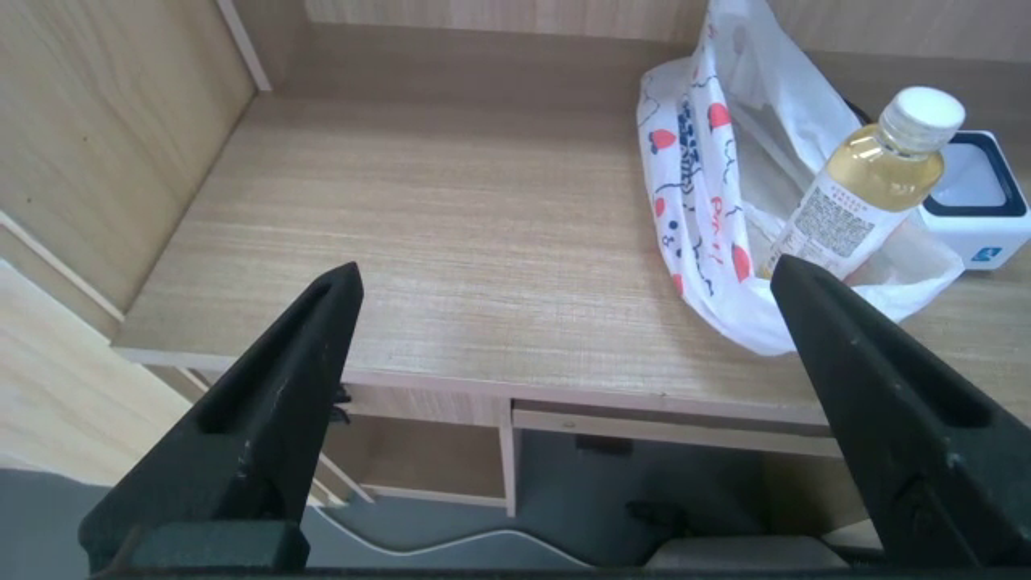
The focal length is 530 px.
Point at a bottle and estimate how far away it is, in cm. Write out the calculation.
Location: (881, 171)
Edges: (829, 158), (898, 224)
Size in the image = √((898 − 829)² + (224 − 158)²) = 95 px
Physical size ≈ 6.3 cm
Distance = focal length × physical size ÷ size in the image = 530 × 6.3 ÷ 95 = 35.1 cm
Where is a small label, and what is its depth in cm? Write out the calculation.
Location: (840, 227)
Edges: (795, 213), (865, 258)
Size in the image = √((865 − 795)² + (258 − 213)²) = 83 px
Physical size ≈ 5.8 cm
Distance = focal length × physical size ÷ size in the image = 530 × 5.8 ÷ 83 = 37.0 cm
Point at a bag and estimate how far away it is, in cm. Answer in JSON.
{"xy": [746, 120], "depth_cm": 52.0}
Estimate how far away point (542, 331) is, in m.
0.425
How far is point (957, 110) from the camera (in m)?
0.315
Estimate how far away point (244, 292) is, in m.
0.437
